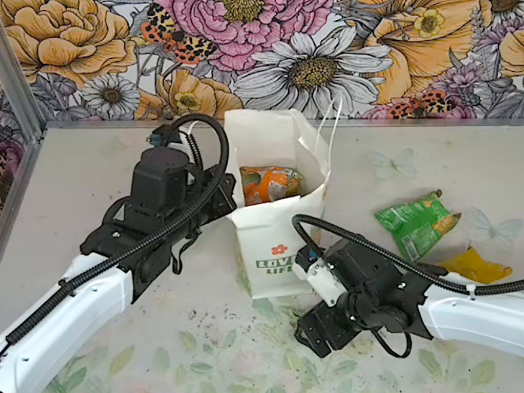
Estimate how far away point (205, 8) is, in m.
1.053
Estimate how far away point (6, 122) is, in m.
1.163
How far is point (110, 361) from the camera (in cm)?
89.5
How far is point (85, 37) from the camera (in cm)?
110.2
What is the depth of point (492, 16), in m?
1.072
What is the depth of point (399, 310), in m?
0.639
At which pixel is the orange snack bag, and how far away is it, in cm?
(259, 185), 96.2 cm
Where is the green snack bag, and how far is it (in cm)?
(421, 225), 100.4 cm
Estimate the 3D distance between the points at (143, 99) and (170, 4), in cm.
25.8
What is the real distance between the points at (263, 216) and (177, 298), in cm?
28.9
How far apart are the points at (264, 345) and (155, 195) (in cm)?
42.0
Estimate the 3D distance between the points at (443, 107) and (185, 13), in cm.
61.5
